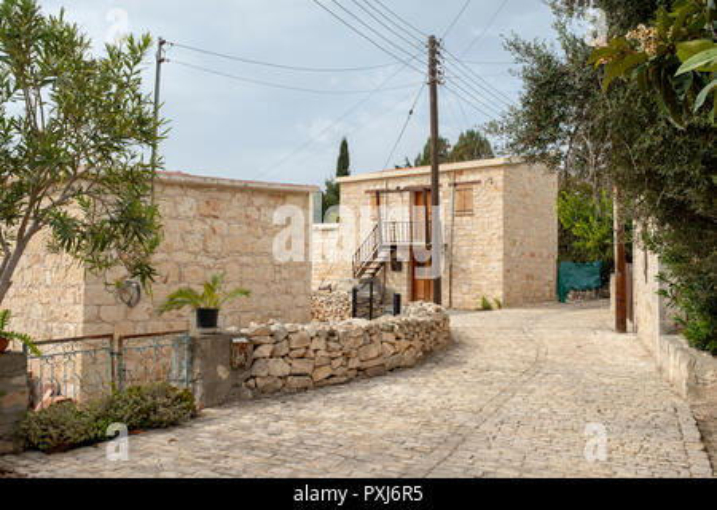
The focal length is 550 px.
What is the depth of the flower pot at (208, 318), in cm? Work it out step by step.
Endpoints: (195, 317), (218, 317)
True size ≈ 27.4 cm
Size in pixels = 218 - 195 = 23 px
Depth = focal length · true size / size in pixels = 550 · 27.4 / 23 = 655.2 cm
